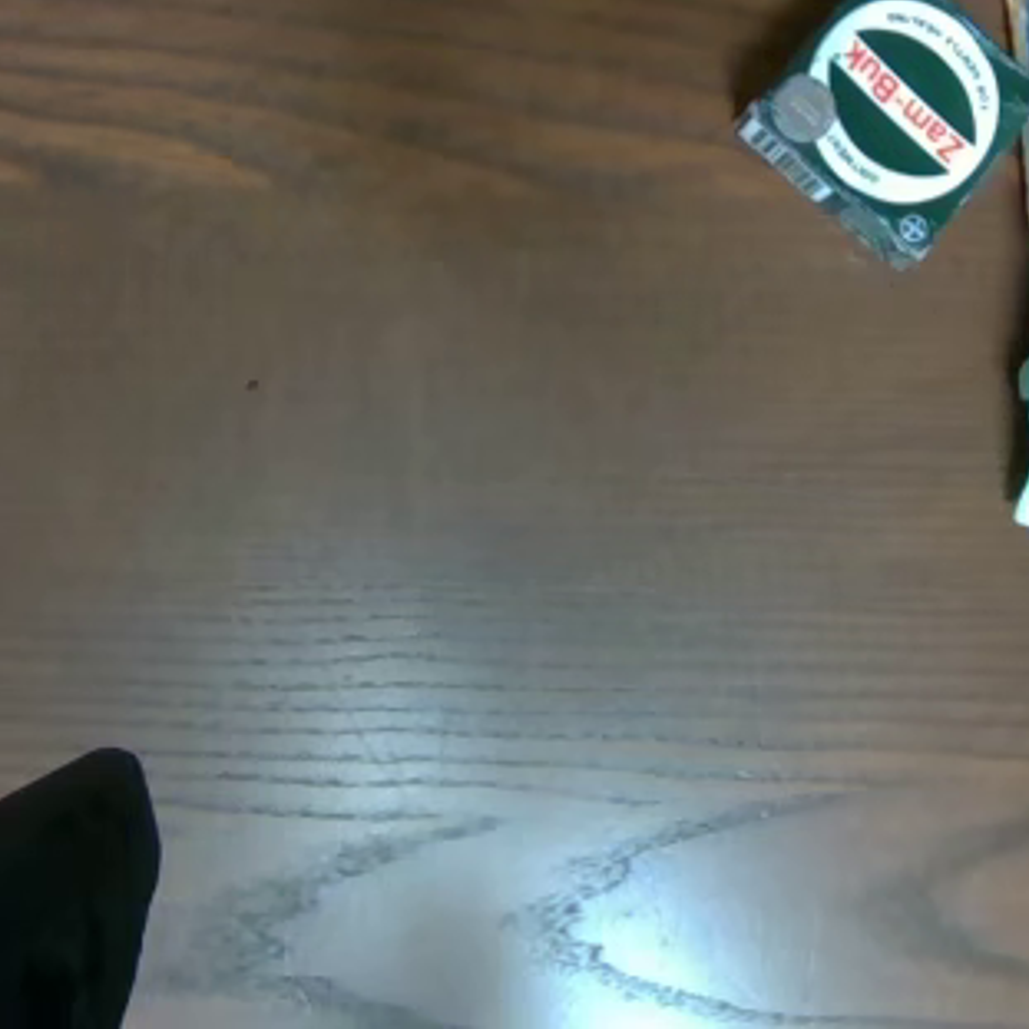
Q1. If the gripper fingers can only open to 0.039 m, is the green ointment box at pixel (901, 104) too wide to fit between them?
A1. yep

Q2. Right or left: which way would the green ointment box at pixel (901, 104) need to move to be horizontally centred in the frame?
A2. left

